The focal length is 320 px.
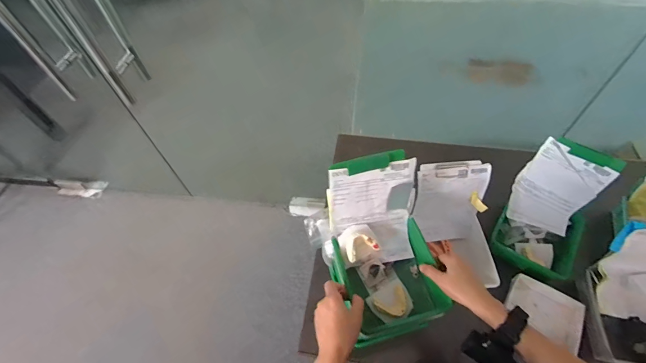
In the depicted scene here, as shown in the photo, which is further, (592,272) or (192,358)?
(192,358)

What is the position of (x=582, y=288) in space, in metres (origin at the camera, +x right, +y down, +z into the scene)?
(0.535, 0.221, 0.667)

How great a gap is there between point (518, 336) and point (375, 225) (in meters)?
0.267

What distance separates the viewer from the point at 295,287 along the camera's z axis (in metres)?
1.576

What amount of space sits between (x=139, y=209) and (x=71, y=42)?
1130mm

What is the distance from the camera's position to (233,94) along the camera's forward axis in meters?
1.574

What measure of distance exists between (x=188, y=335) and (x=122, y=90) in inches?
41.37

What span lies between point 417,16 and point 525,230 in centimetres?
220.2

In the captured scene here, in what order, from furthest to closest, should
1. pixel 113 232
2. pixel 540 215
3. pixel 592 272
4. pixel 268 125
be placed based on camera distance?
pixel 113 232
pixel 268 125
pixel 540 215
pixel 592 272

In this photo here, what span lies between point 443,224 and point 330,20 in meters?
2.201

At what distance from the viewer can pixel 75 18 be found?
0.871 metres

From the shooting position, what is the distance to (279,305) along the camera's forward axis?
1.495 m

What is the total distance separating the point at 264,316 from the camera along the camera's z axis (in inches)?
58.34

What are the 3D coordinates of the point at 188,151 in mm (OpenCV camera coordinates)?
(-610, -134, 1461)

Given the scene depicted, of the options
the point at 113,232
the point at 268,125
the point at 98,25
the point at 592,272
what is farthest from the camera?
the point at 113,232

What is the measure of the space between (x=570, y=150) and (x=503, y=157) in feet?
0.903

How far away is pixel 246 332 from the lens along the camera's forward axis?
4.821ft

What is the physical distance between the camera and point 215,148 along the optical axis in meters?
1.507

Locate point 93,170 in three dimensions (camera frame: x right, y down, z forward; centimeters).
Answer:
(-129.7, -6.2, 182.5)

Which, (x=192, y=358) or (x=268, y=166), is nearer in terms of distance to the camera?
(x=192, y=358)

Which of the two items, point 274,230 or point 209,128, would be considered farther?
point 274,230

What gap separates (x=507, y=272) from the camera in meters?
0.696

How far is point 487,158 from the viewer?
0.965 m
